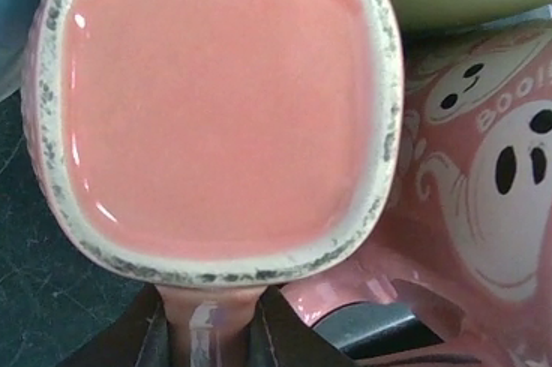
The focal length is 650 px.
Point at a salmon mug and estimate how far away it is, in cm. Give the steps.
Location: (212, 96)
Endpoints: (69, 236), (397, 32)
Span in the image = √((397 − 69)² + (236 − 32)²) = 386 px
Actual span ≈ 5.4 cm
Depth = focal length × actual span / span in the image = 650 × 5.4 / 386 = 9.1 cm
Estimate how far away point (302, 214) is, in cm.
9.3
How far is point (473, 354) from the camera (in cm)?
11.4
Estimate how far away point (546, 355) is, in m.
0.097
